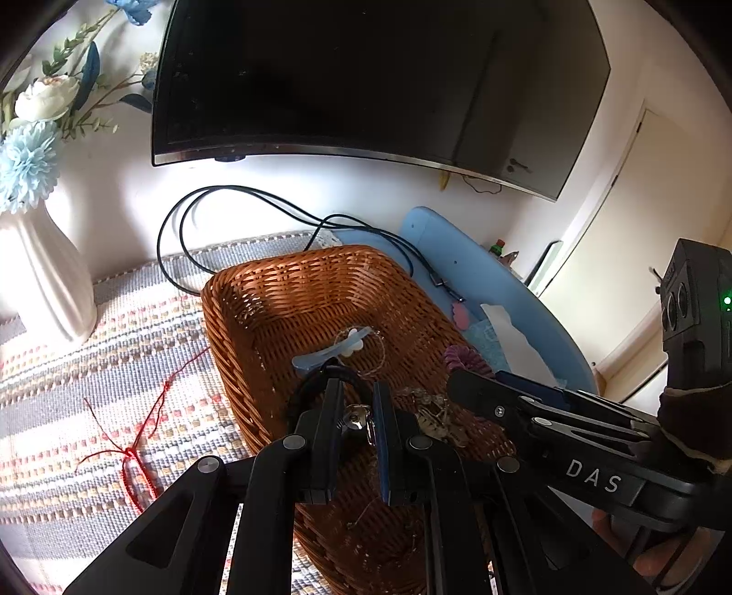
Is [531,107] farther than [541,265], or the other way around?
[541,265]

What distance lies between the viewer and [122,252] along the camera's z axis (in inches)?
9.52

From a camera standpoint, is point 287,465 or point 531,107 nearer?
point 287,465

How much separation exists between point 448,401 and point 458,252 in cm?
23.3

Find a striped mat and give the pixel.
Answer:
(92, 366)

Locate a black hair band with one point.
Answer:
(301, 393)

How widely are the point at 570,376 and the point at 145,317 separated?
499 mm

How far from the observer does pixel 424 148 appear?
273 millimetres

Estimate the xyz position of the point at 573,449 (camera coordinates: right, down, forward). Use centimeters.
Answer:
(6.7, 4.3, 6.1)

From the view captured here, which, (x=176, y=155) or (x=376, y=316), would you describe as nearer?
(x=176, y=155)

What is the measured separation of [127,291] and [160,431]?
16.9cm

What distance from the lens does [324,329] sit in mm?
273

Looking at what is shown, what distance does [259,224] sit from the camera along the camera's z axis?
0.351m

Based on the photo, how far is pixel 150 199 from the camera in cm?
23.0

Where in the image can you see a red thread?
(137, 439)

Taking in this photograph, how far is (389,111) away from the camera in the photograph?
21.4cm

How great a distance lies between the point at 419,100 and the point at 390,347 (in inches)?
9.97

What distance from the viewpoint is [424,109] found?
0.753ft

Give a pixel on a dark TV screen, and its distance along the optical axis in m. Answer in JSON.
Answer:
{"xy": [366, 77], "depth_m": 0.176}

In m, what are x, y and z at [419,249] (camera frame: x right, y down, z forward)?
(0.096, -0.101, 0.441)

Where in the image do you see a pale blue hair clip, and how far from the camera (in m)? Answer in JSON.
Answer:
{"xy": [320, 354], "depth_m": 0.222}

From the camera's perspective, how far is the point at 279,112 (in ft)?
0.547

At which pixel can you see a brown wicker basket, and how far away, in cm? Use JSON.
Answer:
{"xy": [238, 284], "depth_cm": 22.6}
